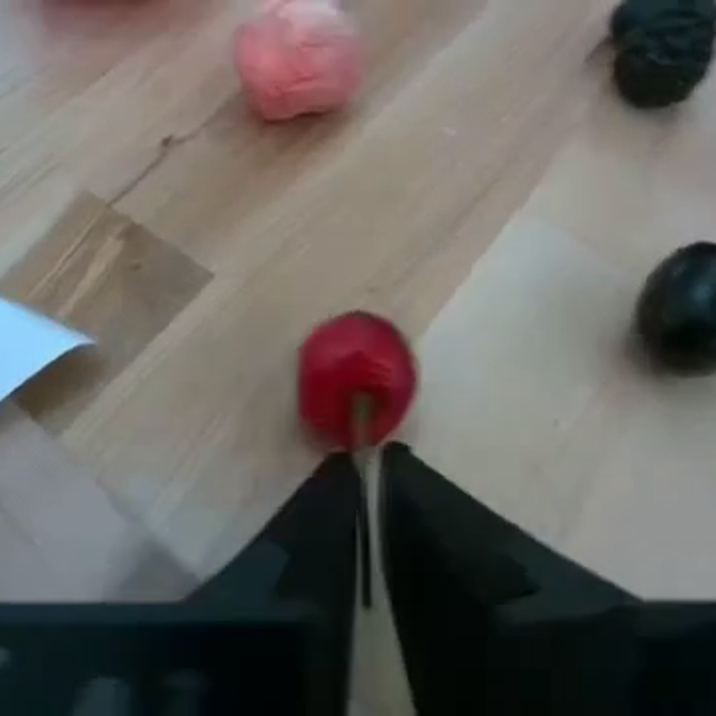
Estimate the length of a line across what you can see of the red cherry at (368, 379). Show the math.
Real size ~ 2.1 cm
Edges: (299, 379), (416, 379)
Size in pixels = 416 - 299 = 117 px
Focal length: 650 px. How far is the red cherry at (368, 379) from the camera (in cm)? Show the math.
Depth = focal length * real size / size in pixels = 650 * 2.1 / 117 = 11.7 cm
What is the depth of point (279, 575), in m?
0.064
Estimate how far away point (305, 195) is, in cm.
15.7
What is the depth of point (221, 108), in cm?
17.0
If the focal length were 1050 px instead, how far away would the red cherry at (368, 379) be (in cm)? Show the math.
Depth = focal length * real size / size in pixels = 1050 * 2.1 / 117 = 18.8 cm
